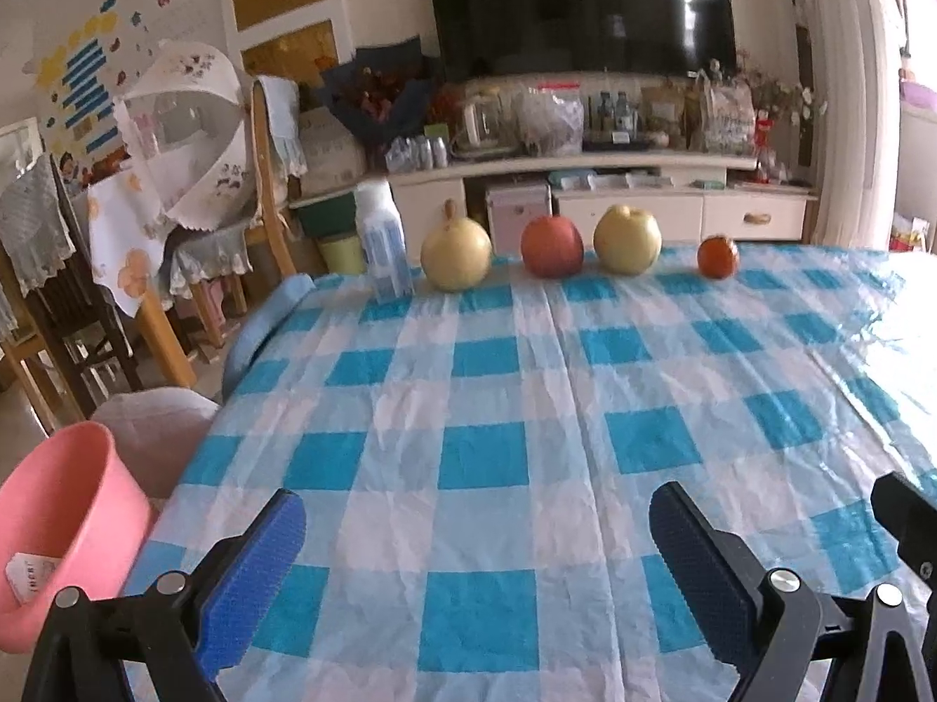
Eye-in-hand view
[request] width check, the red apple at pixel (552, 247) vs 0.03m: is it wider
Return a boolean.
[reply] True
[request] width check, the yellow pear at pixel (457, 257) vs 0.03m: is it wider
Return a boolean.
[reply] True
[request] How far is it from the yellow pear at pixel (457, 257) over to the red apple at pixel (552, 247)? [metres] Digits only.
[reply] 0.104
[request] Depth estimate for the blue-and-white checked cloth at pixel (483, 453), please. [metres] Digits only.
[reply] 0.273
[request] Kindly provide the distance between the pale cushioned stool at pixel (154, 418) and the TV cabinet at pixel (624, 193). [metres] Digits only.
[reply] 1.447
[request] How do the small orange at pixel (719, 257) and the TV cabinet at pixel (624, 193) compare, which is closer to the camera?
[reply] small orange
